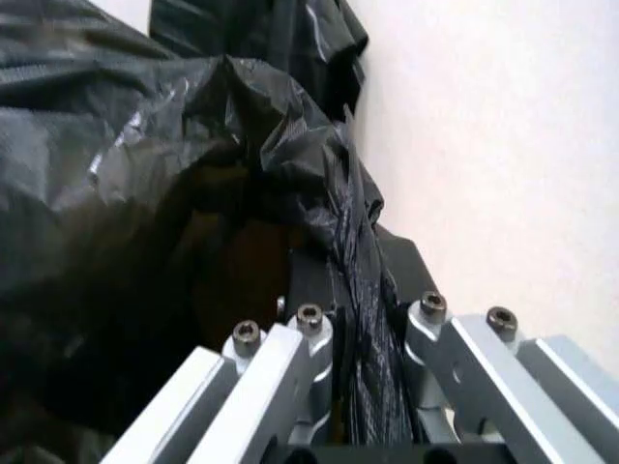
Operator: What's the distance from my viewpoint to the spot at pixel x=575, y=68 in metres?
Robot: 0.295
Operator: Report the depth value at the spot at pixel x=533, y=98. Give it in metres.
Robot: 0.311
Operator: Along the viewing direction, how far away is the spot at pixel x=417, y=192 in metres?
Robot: 0.368
